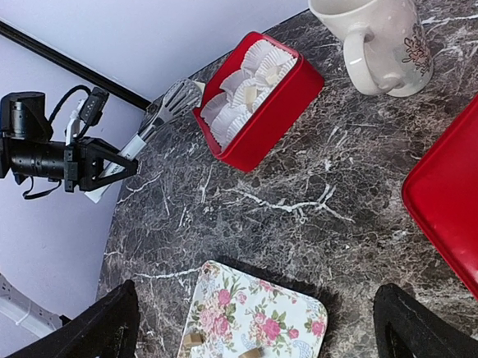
the red lid left/right of gripper: right
the floral tray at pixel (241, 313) left-right relation to gripper: left
lateral move to align with the red box at pixel (285, 103): 4 cm to the right
the red box at pixel (285, 103) depth along approach from the gripper tips: 30 cm
Cam-frame fingertip up/down to face the floral tray: down
